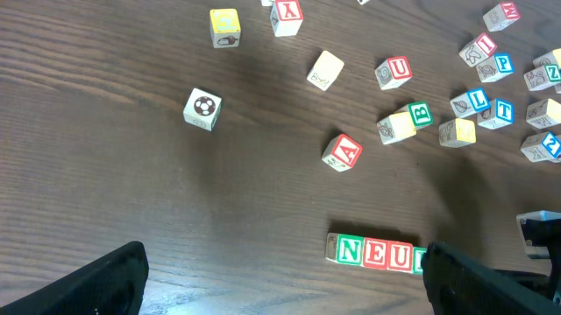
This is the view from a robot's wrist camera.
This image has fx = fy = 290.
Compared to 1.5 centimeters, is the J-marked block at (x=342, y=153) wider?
yep
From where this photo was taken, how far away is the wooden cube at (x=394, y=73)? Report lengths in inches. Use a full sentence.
The camera sees the wooden cube at (x=394, y=73) at a depth of 14.0 inches.
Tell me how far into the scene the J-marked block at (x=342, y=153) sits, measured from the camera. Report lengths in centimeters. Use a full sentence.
Seen from the camera, the J-marked block at (x=342, y=153) lies at a depth of 31.5 centimeters.
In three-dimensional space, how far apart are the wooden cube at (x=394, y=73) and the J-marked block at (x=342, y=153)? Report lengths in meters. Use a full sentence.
The distance separating the wooden cube at (x=394, y=73) and the J-marked block at (x=342, y=153) is roughly 0.133 meters.
